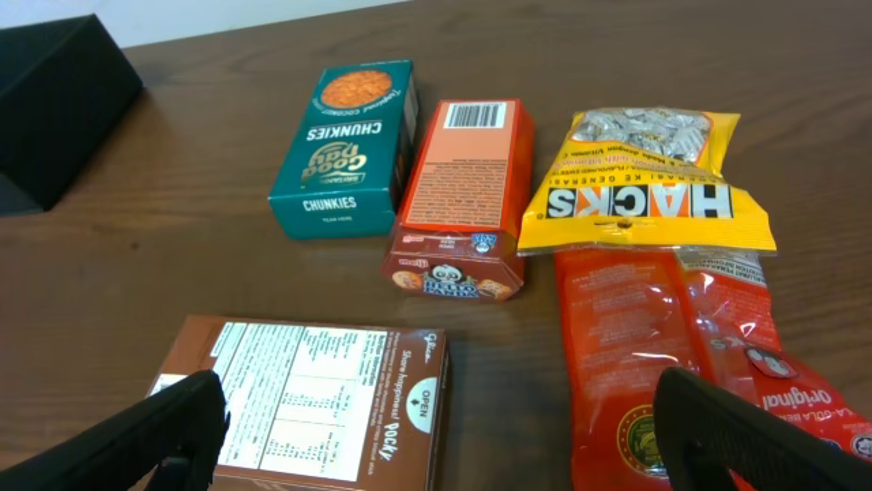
* **true width of the brown box at [453, 258]:** 2.7 inches
* **the brown box at [453, 258] depth value:** 9.1 inches
